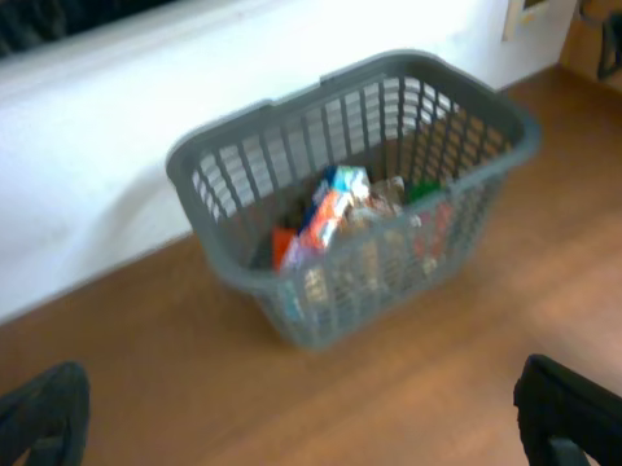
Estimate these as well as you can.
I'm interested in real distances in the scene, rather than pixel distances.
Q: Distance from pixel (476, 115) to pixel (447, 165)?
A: Around 11.8 centimetres.
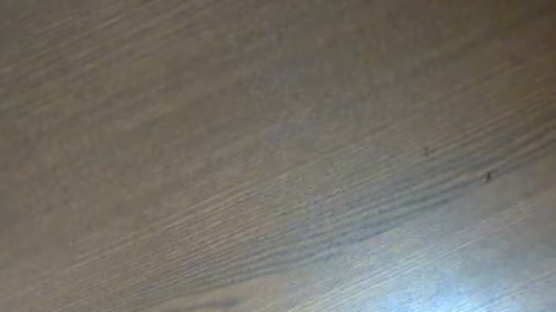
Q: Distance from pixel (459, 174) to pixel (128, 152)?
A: Around 22.1 centimetres.
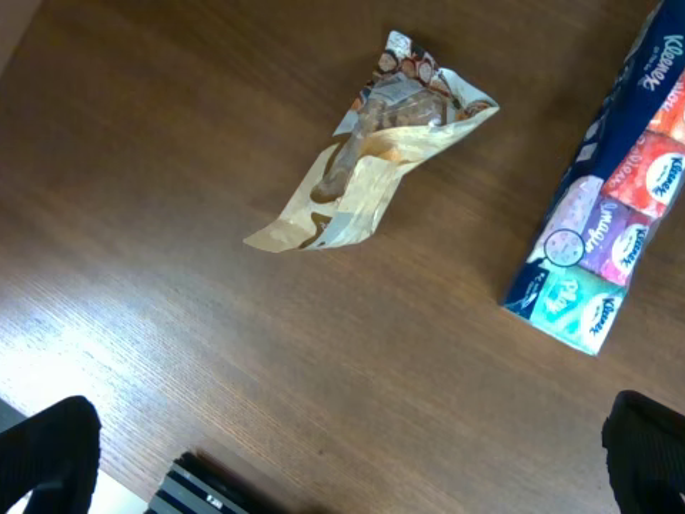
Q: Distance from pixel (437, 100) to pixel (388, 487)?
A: Around 31.8 centimetres.
